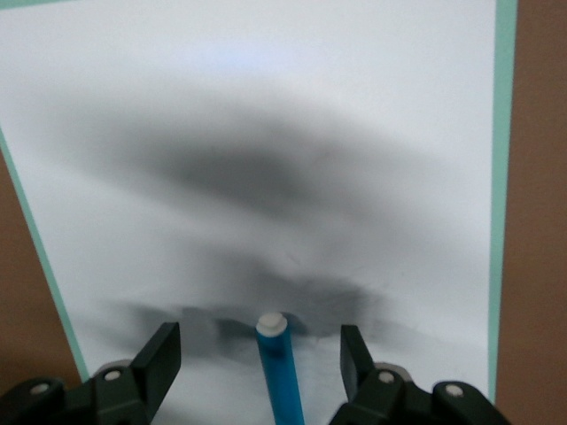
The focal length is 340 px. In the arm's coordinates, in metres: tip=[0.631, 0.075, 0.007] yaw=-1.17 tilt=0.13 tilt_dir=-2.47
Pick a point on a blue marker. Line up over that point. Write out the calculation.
Blue marker: pixel (279, 372)
Going straight down, the gripper lands at: (263, 338)
Offset right in the image ≈ 0.008 m
Offset up in the image ≈ -0.017 m
Image right, in the arm's axes = (cos(yaw), sin(yaw)) = (cos(-1.17), sin(-1.17)) = (0.390, -0.921)
Image up, in the arm's axes = (-sin(yaw), cos(yaw)) = (0.921, 0.390)
Move = offset right · image right + offset up · image up = 0.008 · (0.390, -0.921) + (-0.017) · (0.921, 0.390) = (-0.013, -0.014) m
Goal = tip + move = (0.631, 0.075) + (-0.013, -0.014) = (0.618, 0.061) m
Length of the move = √((-0.013)² + (-0.014)²) = 0.019 m
Lined up before the move (within 0.02 m)? 0.019 < 0.02, so yes
